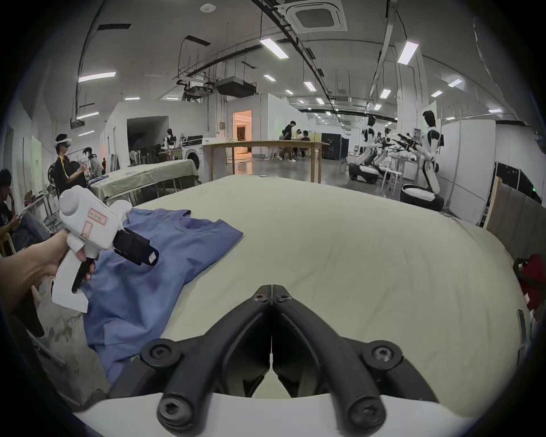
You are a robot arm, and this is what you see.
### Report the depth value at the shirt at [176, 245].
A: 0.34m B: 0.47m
A

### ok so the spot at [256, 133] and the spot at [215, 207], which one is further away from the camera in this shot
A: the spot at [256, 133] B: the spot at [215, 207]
A

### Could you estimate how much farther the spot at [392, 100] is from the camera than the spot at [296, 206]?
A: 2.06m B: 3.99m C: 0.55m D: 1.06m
B

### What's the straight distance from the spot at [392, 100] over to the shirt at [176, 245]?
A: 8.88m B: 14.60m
A

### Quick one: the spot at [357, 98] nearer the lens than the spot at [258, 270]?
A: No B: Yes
A

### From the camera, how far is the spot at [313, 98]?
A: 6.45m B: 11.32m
A

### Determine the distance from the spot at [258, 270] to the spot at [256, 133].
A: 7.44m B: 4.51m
A

